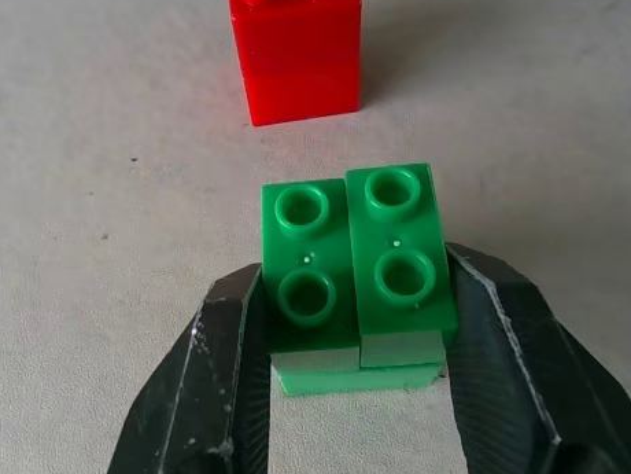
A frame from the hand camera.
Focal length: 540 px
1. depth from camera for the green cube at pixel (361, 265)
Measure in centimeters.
9.6 centimetres or so.
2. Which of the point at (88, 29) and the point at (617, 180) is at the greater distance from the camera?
the point at (88, 29)
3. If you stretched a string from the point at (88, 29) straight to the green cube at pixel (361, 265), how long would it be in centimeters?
I'd say 14.3 centimetres.
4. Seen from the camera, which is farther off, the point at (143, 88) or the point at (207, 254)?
It's the point at (143, 88).
